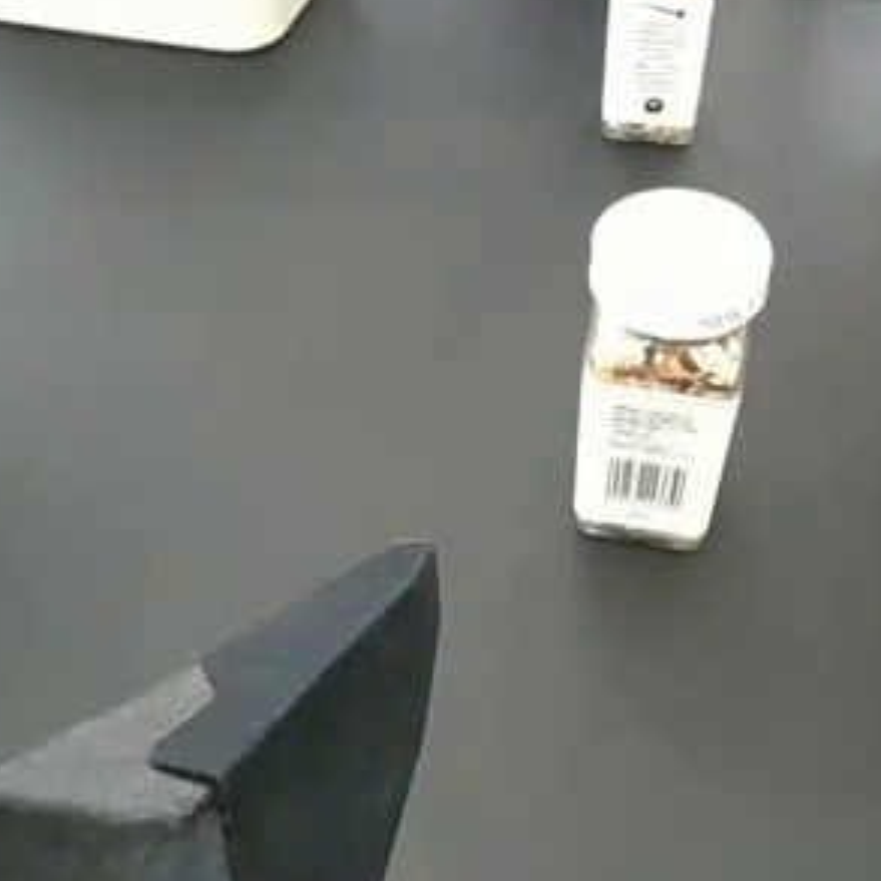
If one sentence says the white-lidded jar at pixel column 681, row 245 is not left of centre and another says the white-lidded jar is not right of centre, which sentence is wrong, the first or the second?
Answer:
the second
If the white-lidded jar had to be moved to sit on the centre marker, should it go left or right?
Answer:
left
